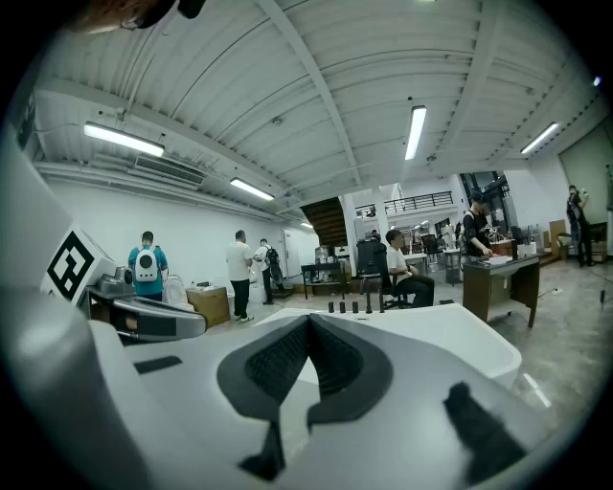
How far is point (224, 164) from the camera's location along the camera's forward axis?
232.1cm

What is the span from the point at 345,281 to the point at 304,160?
9.962ft

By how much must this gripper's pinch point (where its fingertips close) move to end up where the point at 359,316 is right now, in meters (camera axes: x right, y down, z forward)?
(0.393, 0.499, 0.904)

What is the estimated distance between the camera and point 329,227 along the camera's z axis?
545.2 cm

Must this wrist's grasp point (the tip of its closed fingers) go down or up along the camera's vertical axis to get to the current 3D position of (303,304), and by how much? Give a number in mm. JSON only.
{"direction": "down", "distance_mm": 1372}

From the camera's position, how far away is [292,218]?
5448 mm

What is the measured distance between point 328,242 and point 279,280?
9.720 feet

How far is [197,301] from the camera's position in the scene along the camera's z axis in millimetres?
2053

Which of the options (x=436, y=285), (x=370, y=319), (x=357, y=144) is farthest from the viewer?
(x=436, y=285)

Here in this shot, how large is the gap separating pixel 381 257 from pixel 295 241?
4.609m

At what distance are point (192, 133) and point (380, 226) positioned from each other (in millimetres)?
4010

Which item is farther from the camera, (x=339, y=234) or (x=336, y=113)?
(x=339, y=234)

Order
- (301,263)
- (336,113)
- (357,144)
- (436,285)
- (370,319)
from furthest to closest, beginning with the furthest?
(301,263) → (436,285) → (357,144) → (336,113) → (370,319)

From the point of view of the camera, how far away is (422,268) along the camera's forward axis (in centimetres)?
297.1

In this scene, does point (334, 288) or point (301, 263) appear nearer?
point (334, 288)

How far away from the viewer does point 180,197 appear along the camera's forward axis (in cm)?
253.3

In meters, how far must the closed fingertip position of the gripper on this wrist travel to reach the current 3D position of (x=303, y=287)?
4.270

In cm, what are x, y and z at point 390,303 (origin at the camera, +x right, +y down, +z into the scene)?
(146.1, 107.7, 231.0)

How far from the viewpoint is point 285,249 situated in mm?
5832

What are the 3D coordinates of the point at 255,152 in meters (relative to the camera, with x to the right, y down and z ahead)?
(-0.948, -1.613, 2.213)

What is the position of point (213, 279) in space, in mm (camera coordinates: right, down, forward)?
(-2407, 895, 3191)

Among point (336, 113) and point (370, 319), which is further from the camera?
point (336, 113)

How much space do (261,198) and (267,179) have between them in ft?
4.421

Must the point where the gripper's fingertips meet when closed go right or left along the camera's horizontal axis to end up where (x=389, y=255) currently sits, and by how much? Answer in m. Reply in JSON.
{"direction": "right", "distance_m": 1.095}

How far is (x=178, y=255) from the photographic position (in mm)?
2546

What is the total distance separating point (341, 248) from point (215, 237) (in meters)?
3.782

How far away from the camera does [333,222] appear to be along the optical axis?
5.253 meters
